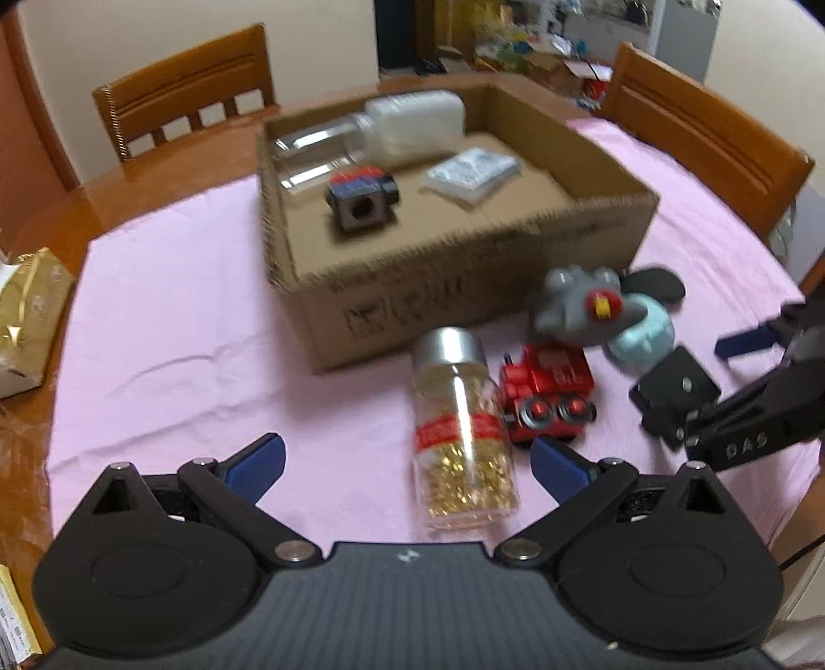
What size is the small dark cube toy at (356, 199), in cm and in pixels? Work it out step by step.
Actual size ≈ 4.9 cm
Edges: (330, 207), (398, 189)
Size in the image = sqrt((398 - 330)^2 + (207 - 189)^2) = 70 px
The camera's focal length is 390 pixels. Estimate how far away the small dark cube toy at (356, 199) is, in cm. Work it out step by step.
Depth = focal length * actual size / size in the image = 390 * 4.9 / 70 = 27.3 cm
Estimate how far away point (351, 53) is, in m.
1.572
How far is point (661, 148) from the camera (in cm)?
47.3
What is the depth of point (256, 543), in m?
0.061
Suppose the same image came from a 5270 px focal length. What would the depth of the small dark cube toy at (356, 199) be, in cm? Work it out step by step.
Depth = focal length * actual size / size in the image = 5270 * 4.9 / 70 = 368.9 cm
